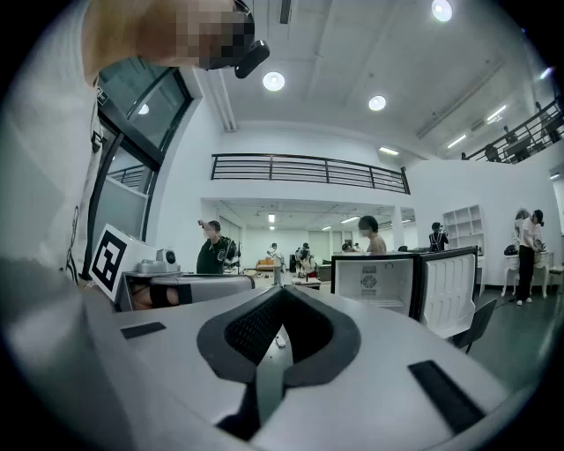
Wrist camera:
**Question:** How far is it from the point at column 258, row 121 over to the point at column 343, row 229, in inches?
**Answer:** ~201.6 inches.

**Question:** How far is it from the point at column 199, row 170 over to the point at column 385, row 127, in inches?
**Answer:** ~218.9 inches.

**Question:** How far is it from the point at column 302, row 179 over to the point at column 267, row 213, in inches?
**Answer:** ~71.3 inches.

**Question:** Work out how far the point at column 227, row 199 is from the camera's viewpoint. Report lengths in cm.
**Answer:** ~314.3 centimeters.

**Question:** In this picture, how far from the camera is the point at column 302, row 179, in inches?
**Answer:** ~132.1 inches.

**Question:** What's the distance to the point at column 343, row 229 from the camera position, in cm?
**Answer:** ~544.6 centimeters.

